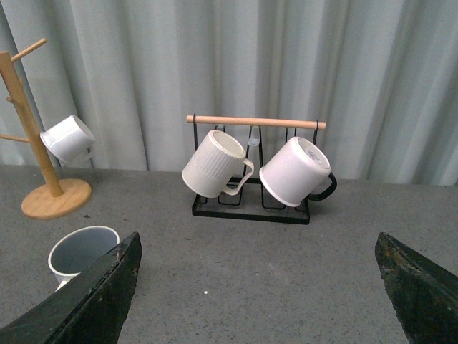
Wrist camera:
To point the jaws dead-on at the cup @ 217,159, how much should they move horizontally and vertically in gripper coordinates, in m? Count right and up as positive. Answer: [-0.029, -0.143]
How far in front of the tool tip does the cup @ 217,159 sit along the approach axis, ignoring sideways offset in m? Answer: 0.344
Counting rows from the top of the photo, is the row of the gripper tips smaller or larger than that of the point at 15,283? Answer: smaller
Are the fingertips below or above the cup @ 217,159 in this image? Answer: below
